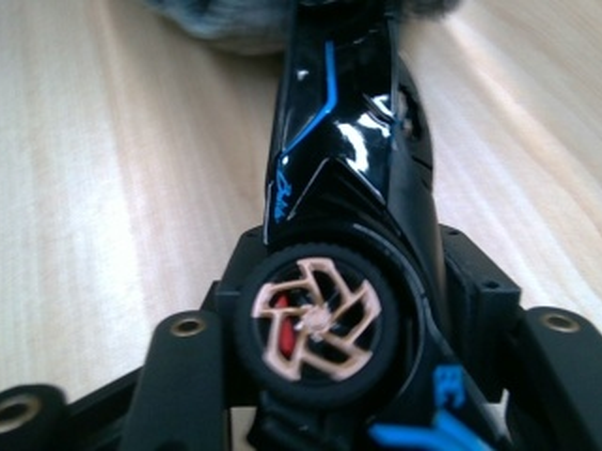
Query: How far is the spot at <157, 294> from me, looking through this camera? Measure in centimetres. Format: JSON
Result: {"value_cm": 12.2}
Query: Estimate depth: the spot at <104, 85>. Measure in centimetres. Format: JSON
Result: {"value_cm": 15.7}
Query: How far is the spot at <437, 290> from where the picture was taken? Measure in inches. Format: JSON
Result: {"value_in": 2.8}
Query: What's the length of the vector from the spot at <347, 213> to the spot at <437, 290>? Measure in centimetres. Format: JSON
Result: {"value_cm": 2.1}
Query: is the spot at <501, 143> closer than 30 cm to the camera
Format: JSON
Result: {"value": true}
